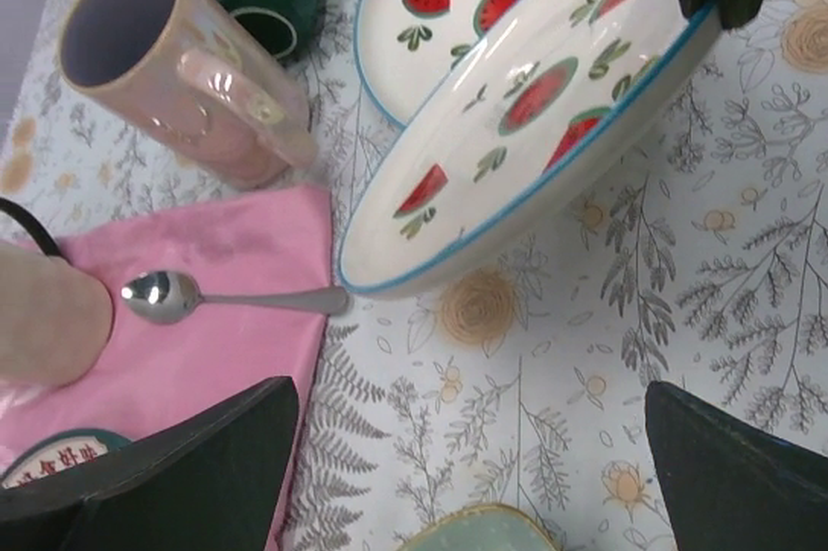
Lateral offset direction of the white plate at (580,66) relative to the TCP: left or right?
right
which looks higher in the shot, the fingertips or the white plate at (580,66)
the white plate at (580,66)
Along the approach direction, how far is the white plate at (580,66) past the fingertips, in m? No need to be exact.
0.13
